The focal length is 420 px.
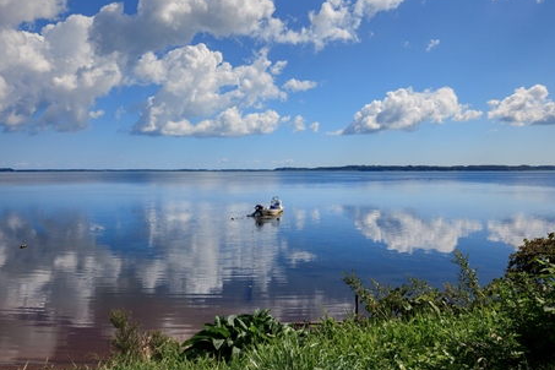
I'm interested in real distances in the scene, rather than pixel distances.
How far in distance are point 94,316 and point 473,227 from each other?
37900 mm

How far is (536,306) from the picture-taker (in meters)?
4.81

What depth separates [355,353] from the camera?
16.7 feet

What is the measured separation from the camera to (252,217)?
55.6 meters

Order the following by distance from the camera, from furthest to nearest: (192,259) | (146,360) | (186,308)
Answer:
(192,259) > (186,308) > (146,360)

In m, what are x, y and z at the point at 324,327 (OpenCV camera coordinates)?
(0.72, 2.23, 6.67)

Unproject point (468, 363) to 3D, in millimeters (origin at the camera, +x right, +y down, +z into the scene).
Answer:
(2002, 1870, 4535)

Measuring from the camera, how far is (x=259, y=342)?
20.2 ft

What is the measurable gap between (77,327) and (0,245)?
24.1 metres

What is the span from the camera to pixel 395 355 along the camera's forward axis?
497 centimetres

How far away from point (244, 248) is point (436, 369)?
31.5 m

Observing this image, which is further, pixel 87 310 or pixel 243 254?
pixel 243 254

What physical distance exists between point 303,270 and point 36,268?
57.5 feet

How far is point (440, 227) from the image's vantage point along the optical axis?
146ft

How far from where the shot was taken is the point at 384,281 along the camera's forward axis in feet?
79.7

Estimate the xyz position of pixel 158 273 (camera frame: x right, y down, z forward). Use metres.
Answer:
(-7.36, 5.49, 26.08)

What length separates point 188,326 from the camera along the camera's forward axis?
1718 centimetres

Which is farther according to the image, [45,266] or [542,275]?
[45,266]

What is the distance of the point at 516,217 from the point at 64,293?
1937 inches

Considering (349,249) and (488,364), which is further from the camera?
(349,249)

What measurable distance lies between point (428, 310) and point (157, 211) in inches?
2320

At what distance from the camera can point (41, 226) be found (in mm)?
47075

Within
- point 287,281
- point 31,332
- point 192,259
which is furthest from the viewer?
point 192,259
